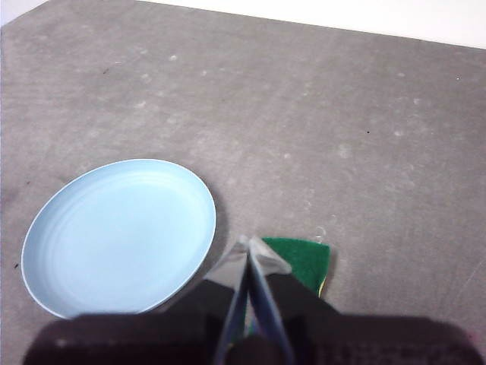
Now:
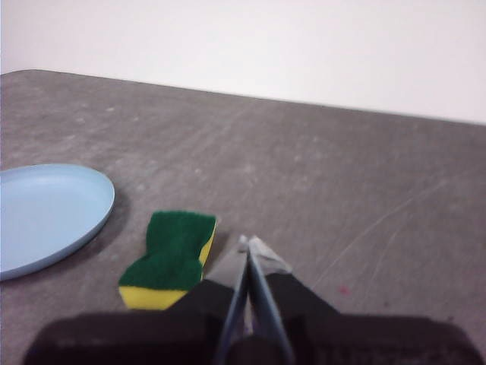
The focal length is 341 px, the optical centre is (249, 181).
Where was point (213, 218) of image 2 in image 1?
[326, 247]
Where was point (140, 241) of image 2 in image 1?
hidden
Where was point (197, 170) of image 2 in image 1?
[286, 155]
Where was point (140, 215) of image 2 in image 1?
[239, 223]
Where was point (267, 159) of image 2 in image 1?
[363, 136]
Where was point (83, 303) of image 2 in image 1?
hidden
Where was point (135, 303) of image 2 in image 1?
hidden
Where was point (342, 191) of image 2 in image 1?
[458, 188]
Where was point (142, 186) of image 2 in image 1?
[232, 180]
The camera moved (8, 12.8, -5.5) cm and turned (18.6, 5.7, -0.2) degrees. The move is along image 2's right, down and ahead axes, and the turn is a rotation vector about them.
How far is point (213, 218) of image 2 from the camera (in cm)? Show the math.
Match in image 1: (326, 247)
Lens distortion: small
Without the rotation = (326, 247) rotated by (-18.6, -5.7, 0.2) degrees = (298, 372)
Parallax in y = 372 - 218 = 154 px
Pixels from centre = 372 - 181 = 191 px
Depth = (focal length × move down - pixels from centre × move ahead) / parallax = (341 × 12.8 - 191 × (-5.5)) / 154 = (4364.8 - (-1050.5)) / 154 = 5415.3 / 154 = 35.2 cm
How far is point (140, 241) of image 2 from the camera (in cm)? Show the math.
Match in image 1: hidden, so can't triangulate
Depth by eye ≈ 36.8 cm
